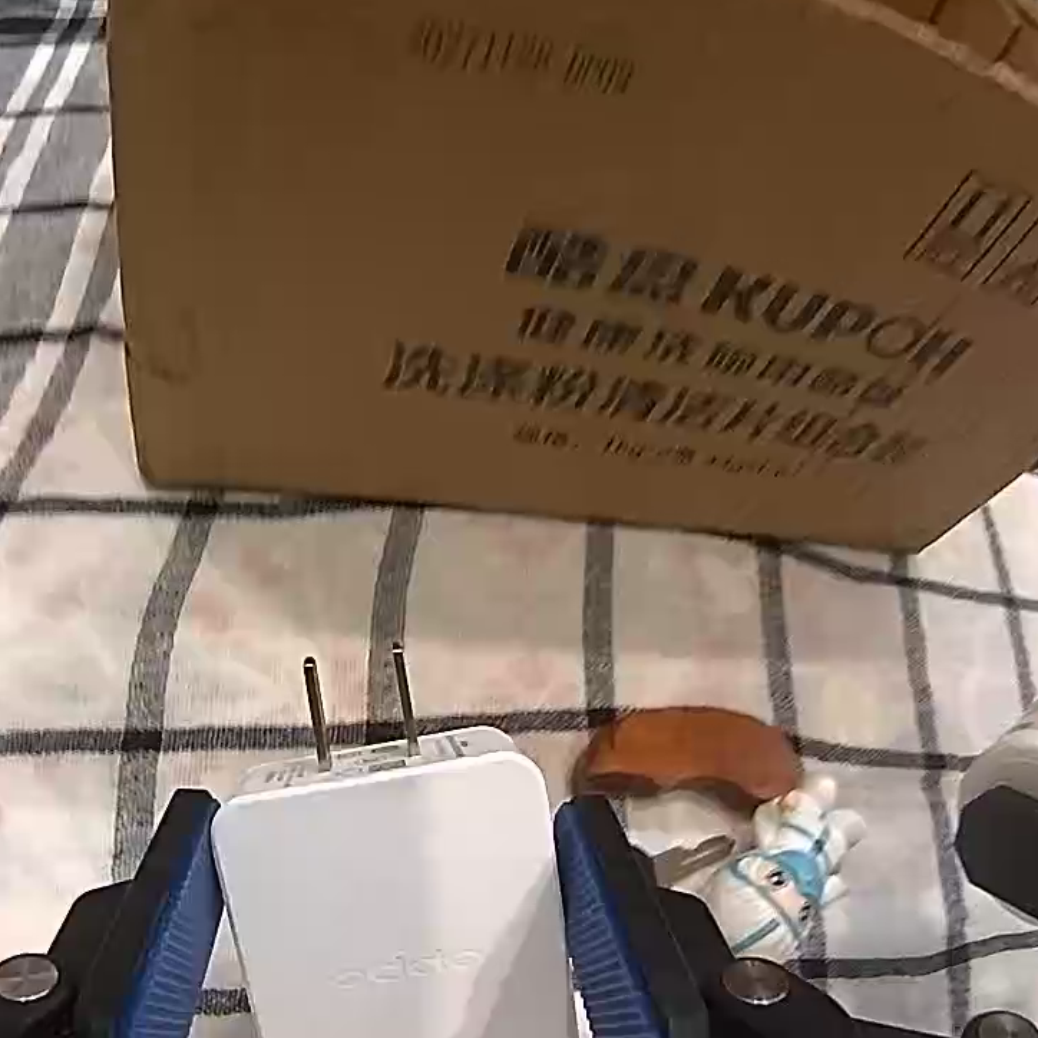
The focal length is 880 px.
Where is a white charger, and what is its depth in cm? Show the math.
Position in the image: (394, 909)
Edge pixels: (228, 911), (555, 864)
Apparent size = sqrt((555 - 228)^2 + (911 - 864)^2) = 330 px
Real size ≈ 4.3 cm
Depth = focal length * real size / apparent size = 880 * 4.3 / 330 = 11.5 cm
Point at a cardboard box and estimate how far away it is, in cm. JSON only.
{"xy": [578, 152], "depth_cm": 12.0}
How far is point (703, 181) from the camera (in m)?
0.123
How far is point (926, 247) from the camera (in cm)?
12.9
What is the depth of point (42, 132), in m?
0.268
